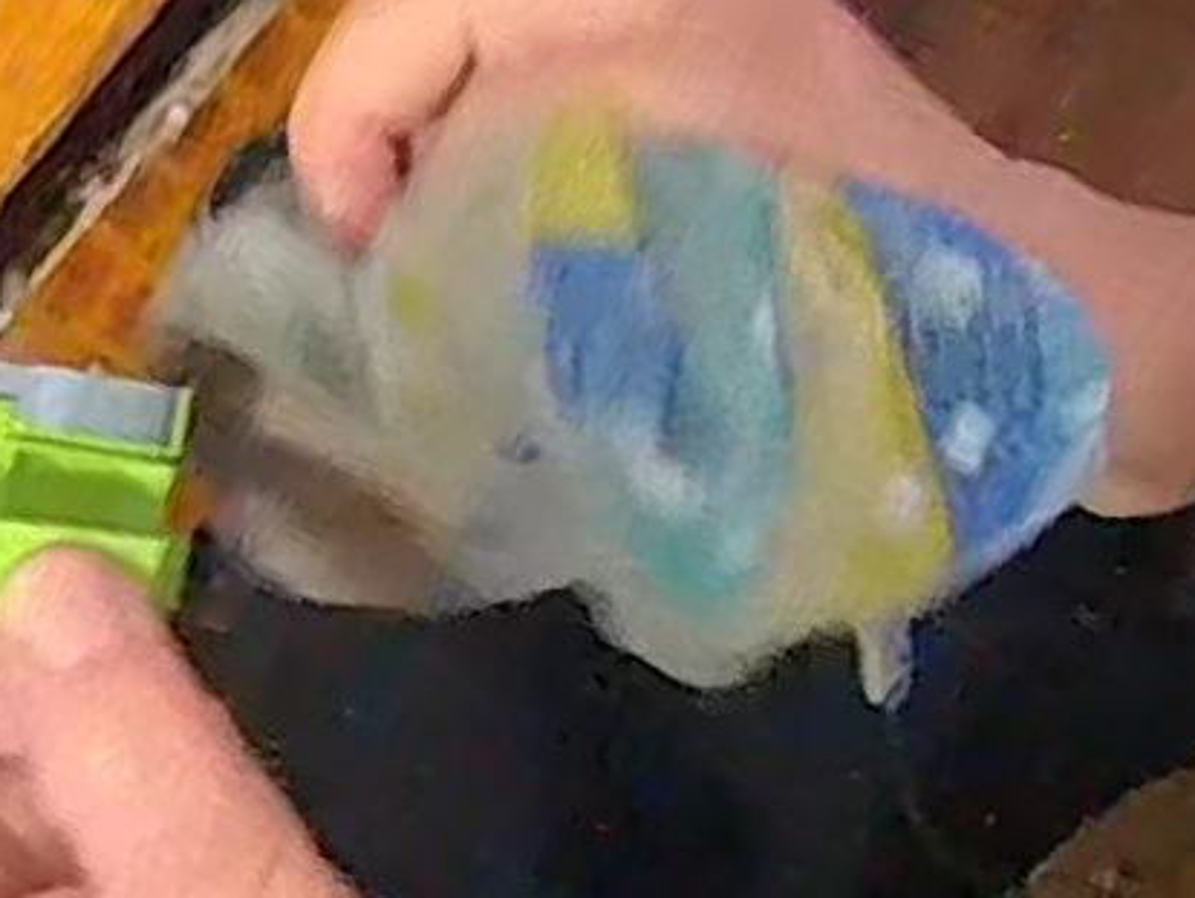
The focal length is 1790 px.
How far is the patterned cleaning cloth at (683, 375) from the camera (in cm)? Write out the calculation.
Endpoints: (156, 290), (1078, 496)
Real span ≈ 12.7 cm
Span in pixels = √((1078 - 156)² + (496 - 290)²) = 945 px
Distance = focal length × real span / span in pixels = 1790 × 12.7 / 945 = 24.1 cm
